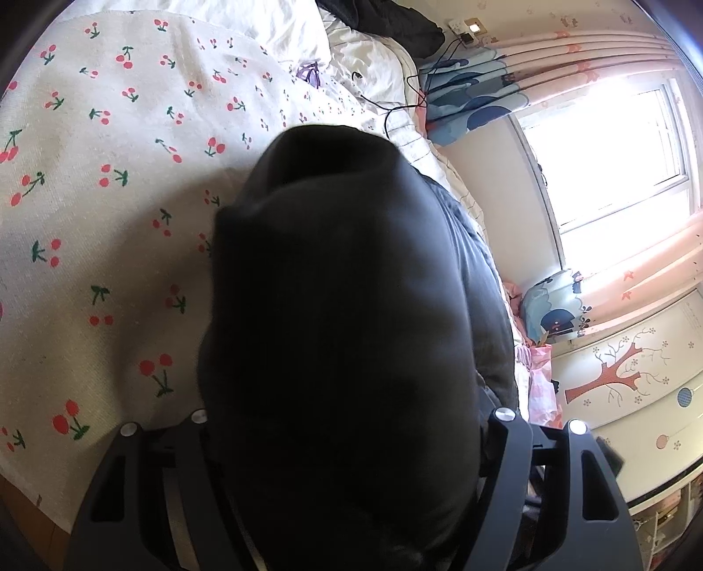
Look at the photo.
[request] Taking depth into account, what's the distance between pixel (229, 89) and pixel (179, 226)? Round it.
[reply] Around 12 centimetres.
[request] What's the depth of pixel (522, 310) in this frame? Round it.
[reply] Depth: 127 centimetres.
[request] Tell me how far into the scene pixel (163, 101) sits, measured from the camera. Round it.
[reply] I'd say 9 centimetres.
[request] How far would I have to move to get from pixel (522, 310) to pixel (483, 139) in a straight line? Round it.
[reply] Roughly 90 centimetres in a straight line.
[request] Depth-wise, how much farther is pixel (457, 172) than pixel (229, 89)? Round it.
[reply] Pixel (457, 172) is farther by 83 centimetres.
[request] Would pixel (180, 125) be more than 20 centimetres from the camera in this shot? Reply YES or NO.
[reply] NO
